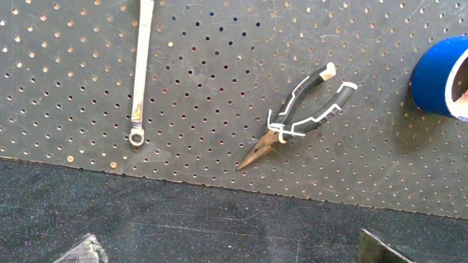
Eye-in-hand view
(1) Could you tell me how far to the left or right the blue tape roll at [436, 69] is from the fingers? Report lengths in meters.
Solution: Right: 0.224 meters.
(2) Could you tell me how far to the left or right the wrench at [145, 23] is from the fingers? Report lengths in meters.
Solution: Left: 0.092 meters.
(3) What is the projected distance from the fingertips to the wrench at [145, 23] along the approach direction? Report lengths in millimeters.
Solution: 226 millimeters.
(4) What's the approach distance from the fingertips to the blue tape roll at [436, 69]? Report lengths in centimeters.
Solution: 24.7 centimeters.
